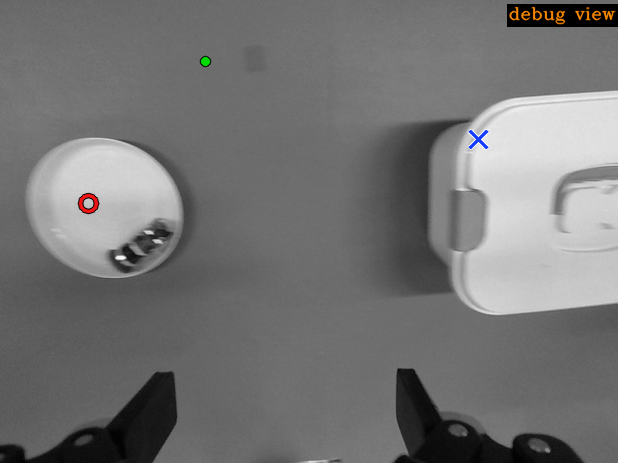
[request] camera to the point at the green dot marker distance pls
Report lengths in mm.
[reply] Maybe 461 millimeters.
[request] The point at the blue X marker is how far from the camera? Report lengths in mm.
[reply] 368 millimeters or so.
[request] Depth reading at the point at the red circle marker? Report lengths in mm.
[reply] I'd estimate 491 millimeters.
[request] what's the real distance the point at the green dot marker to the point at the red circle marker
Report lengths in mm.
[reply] I get 240 millimeters.
